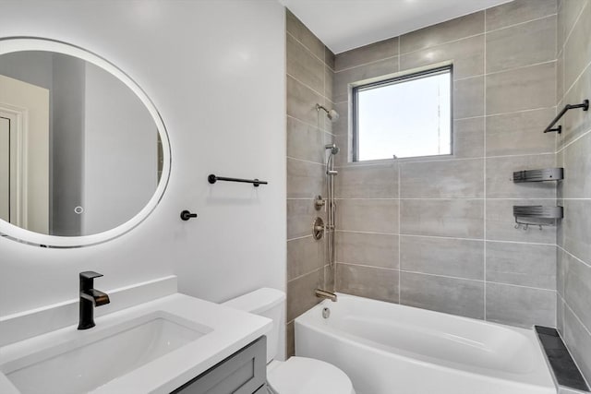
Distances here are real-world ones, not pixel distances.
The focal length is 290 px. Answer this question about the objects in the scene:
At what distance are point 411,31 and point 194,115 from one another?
2.02m

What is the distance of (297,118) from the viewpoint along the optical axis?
87.8 inches

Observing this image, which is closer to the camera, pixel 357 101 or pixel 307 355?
pixel 307 355

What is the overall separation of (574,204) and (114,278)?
7.38 feet

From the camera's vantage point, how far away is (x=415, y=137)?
250cm

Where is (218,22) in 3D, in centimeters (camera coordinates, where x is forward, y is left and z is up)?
(157, 42, 95)

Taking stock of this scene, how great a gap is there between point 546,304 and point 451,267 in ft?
1.96

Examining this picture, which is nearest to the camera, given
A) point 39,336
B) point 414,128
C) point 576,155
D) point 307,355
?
point 39,336

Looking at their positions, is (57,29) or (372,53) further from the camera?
(372,53)

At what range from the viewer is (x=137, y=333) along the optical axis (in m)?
1.04

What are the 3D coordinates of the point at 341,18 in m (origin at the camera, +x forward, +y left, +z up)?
(2.25, -0.36, 1.39)

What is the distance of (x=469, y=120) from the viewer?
219cm

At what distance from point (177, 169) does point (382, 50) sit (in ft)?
7.00

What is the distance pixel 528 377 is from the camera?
56.6 inches

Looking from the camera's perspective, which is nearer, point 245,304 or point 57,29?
point 57,29

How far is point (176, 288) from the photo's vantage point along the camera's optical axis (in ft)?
4.33

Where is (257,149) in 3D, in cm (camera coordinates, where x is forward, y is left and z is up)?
(184, 25, 30)

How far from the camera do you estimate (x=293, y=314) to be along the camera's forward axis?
2158 millimetres

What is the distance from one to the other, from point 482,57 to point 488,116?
1.47 ft

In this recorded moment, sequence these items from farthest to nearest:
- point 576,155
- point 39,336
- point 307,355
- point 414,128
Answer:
point 414,128 → point 307,355 → point 576,155 → point 39,336

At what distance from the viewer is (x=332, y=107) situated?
2.76 metres

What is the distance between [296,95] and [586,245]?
1903 millimetres

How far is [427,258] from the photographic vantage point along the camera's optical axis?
234 centimetres
